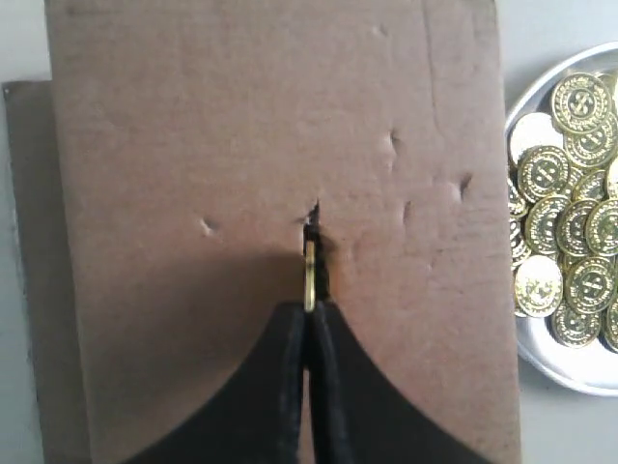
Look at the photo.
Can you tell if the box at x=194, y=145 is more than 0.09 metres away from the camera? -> yep
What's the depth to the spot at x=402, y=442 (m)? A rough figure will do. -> about 0.06 metres
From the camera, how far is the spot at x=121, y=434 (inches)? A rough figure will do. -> about 5 inches
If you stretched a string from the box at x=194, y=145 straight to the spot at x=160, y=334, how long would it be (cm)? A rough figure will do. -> about 5 centimetres
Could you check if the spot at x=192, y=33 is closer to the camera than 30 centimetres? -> yep
